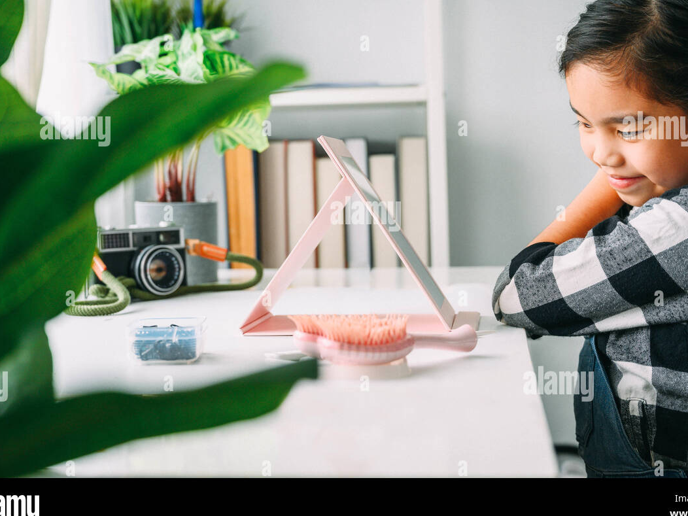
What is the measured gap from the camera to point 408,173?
1.35m

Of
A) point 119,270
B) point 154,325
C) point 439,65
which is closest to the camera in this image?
point 154,325

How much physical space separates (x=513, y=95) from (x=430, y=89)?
315mm

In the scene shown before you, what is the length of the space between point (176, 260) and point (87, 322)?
190 mm

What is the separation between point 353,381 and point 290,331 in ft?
0.60

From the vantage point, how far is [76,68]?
1339 mm

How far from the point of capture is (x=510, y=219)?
1.55 m

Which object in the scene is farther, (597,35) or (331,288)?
(331,288)

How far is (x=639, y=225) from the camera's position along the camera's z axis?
26.9 inches

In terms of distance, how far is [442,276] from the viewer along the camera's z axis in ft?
3.93

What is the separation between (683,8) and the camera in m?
0.71

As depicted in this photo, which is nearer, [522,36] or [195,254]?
[195,254]

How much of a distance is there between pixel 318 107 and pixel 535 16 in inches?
21.0

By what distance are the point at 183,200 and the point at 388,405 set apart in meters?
0.73

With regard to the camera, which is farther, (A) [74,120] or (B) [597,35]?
(A) [74,120]

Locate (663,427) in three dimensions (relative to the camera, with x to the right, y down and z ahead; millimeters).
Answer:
(322, 171, 676)

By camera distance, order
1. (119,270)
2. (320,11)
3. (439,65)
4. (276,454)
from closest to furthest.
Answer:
(276,454) < (119,270) < (439,65) < (320,11)

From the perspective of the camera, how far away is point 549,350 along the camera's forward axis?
149 cm

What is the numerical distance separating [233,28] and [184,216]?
0.63 meters

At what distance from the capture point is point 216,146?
1.14m

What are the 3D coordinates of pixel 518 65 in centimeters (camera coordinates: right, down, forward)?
(39, -43, 149)

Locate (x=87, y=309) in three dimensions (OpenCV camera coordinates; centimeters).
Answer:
(-32, 6, 87)

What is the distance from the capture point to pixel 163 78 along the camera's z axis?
1.04m
